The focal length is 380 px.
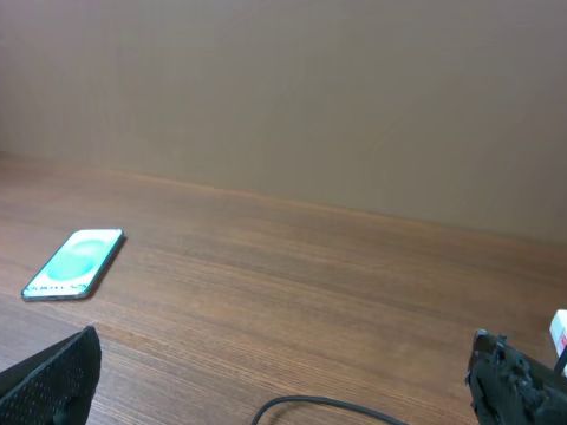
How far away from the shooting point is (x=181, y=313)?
0.389 metres

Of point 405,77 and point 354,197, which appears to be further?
point 354,197

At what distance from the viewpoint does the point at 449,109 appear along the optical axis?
52.6 centimetres

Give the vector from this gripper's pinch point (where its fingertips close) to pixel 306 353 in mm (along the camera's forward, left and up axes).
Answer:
(250, -21, -93)

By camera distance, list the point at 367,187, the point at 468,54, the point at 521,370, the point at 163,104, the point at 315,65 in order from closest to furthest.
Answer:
the point at 521,370 < the point at 468,54 < the point at 315,65 < the point at 367,187 < the point at 163,104

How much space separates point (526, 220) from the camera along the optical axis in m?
0.550

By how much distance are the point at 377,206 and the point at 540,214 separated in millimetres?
229

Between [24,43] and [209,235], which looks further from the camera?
[24,43]

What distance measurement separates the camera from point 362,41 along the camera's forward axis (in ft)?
1.738

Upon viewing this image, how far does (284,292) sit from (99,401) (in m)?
0.203

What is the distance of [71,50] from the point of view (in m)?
0.702

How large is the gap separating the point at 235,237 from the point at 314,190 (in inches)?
7.02

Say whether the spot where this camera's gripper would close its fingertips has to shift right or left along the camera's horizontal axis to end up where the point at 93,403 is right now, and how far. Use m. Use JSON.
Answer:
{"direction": "left", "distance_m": 0.145}

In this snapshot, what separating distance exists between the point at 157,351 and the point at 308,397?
0.459 feet

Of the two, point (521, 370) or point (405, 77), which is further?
point (405, 77)

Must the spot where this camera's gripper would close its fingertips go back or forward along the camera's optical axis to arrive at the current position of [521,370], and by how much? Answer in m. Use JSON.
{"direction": "back", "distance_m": 0.020}

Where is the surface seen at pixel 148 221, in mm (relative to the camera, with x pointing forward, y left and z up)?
(572, 201, -13)

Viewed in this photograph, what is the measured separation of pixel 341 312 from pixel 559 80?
397 mm

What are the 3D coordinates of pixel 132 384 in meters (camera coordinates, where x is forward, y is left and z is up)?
(0.310, 0.122, -0.139)

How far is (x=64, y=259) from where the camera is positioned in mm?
461

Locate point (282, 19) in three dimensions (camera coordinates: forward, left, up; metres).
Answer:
(0.554, 0.001, 0.281)

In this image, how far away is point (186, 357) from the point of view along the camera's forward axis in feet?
1.106

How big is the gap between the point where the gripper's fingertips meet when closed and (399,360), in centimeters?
28.3

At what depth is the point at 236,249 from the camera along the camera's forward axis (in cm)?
50.7

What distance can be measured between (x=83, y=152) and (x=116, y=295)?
497mm

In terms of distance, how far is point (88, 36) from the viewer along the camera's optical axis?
2.222 feet

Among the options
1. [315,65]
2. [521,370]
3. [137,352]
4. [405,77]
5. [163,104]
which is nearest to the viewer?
[521,370]
